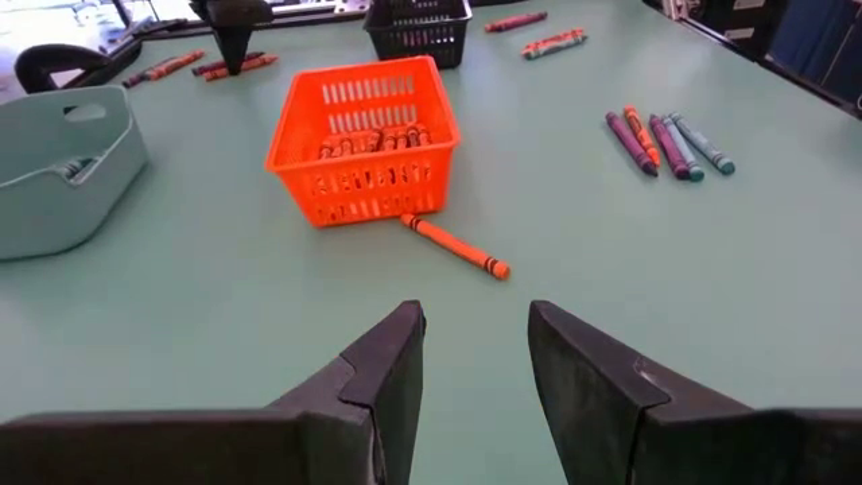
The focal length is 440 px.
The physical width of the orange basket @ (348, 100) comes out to 12.6 centimeters.
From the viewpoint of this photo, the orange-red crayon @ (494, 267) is 29.5 centimeters away.
